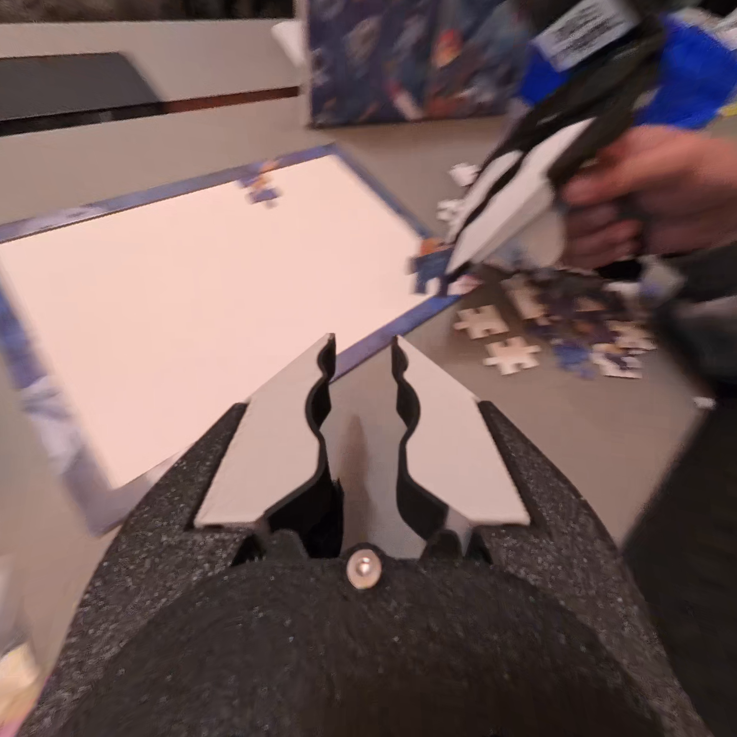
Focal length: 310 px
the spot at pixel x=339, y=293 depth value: 24 centimetres
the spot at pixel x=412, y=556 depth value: 17 centimetres
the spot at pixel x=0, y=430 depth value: 16 centimetres
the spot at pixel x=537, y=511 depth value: 6 centimetres
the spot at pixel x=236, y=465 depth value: 7 centimetres
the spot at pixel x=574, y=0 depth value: 17 centimetres
